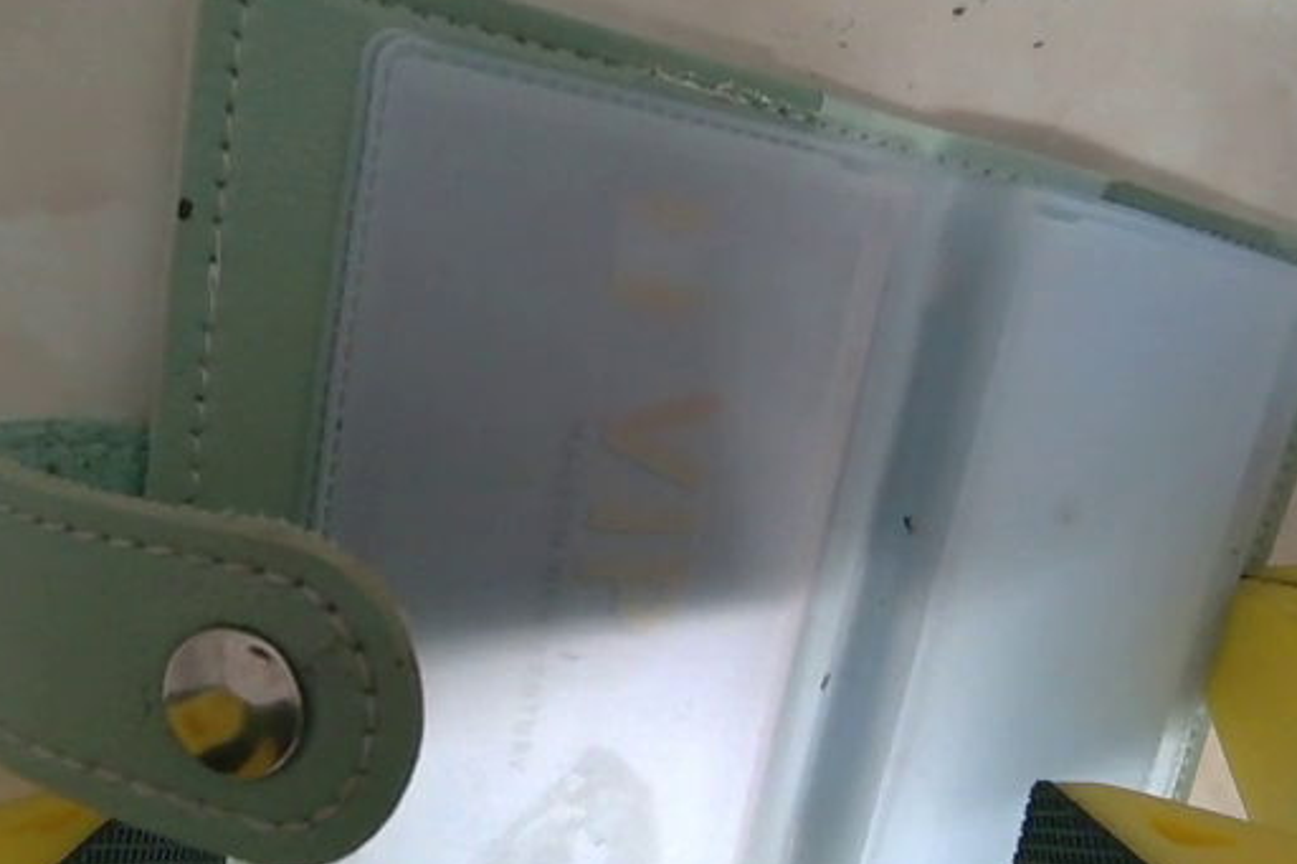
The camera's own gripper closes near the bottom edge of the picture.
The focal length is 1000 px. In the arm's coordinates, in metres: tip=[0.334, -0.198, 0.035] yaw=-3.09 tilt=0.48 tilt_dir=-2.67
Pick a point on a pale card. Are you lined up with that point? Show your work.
Pale card: at (578, 530)
Where the gripper would land: (555, 743)
Offset right in the image: about 0.003 m
Offset up in the image: about 0.024 m
Image right, in the arm's axes = (cos(yaw), sin(yaw)) = (cos(-3.09), sin(-3.09)) = (-0.999, -0.052)
Image up, in the arm's axes = (-sin(yaw), cos(yaw)) = (0.052, -0.999)
Move = offset right * image right + offset up * image up = 0.003 * (-0.999, -0.052) + 0.024 * (0.052, -0.999) = (-0.002, -0.024) m
Goal = tip + move = (0.334, -0.198) + (-0.002, -0.024) = (0.332, -0.222) m
Length of the move = sqrt((-0.002)^2 + (-0.024)^2) = 0.024 m
Lined up (within 0.02 m)? 0.024 >= 0.02, so no
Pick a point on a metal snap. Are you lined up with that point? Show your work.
Metal snap: at (224, 695)
Where the gripper would land: (555, 743)
Offset right in the image: about -0.034 m
Offset up in the image: about 0.028 m
Image right, in the arm's axes = (cos(yaw), sin(yaw)) = (cos(-3.09), sin(-3.09)) = (-0.999, -0.052)
Image up, in the arm's axes = (-sin(yaw), cos(yaw)) = (0.052, -0.999)
Move = offset right * image right + offset up * image up = -0.034 * (-0.999, -0.052) + 0.028 * (0.052, -0.999) = (0.035, -0.026) m
Goal = tip + move = (0.334, -0.198) + (0.035, -0.026) = (0.369, -0.224) m
Length of the move = sqrt(0.035^2 + (-0.026)^2) = 0.044 m
Lined up (within 0.02 m)? 0.044 >= 0.02, so no
